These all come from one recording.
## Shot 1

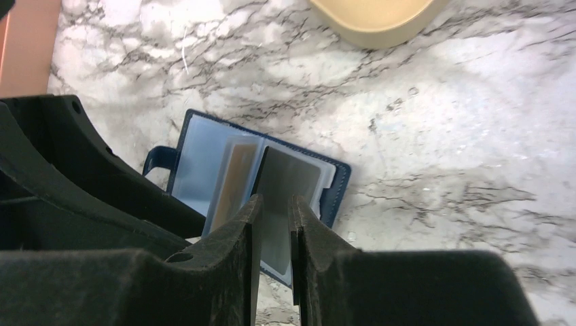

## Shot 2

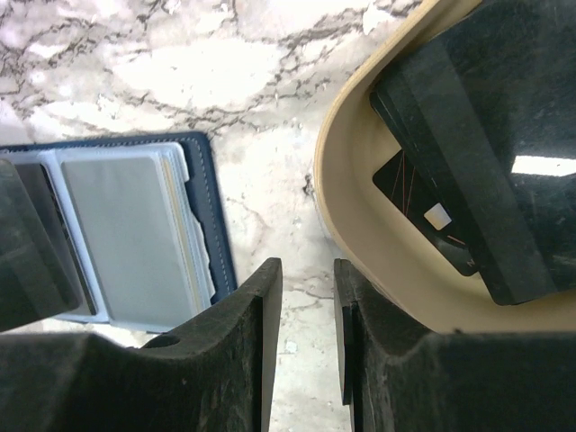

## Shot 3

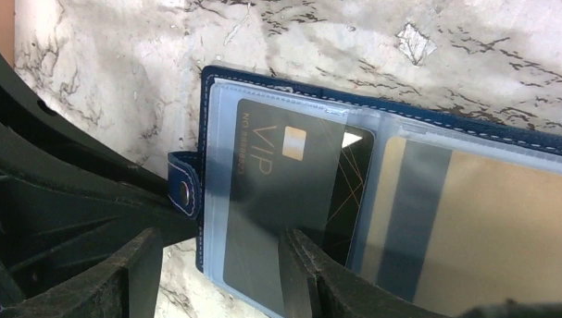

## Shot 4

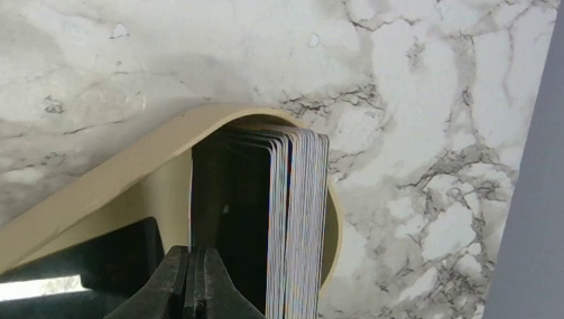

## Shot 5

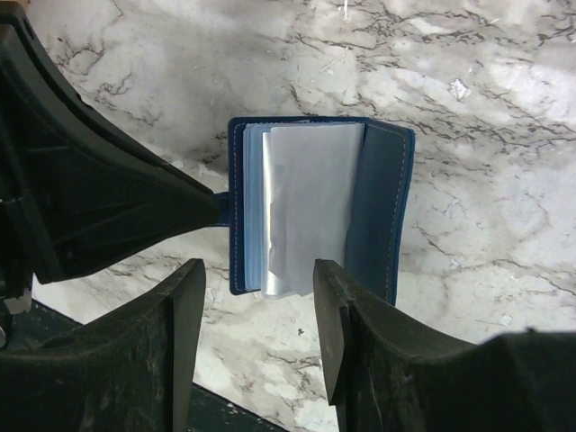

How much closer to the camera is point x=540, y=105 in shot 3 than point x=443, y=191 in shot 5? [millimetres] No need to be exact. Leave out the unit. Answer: 117
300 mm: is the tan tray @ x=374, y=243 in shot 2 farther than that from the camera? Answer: No
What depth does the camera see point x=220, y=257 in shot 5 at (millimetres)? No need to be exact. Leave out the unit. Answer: 277
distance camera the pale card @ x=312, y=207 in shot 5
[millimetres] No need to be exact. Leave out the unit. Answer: 219
